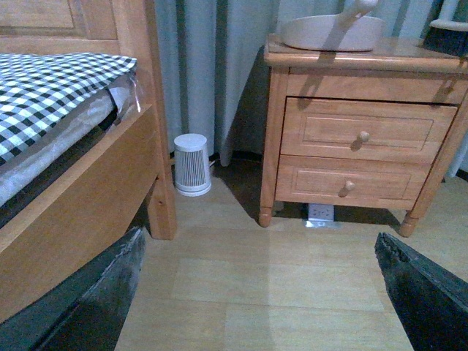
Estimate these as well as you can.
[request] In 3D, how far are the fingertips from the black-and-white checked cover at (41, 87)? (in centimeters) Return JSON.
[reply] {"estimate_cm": 37.0}
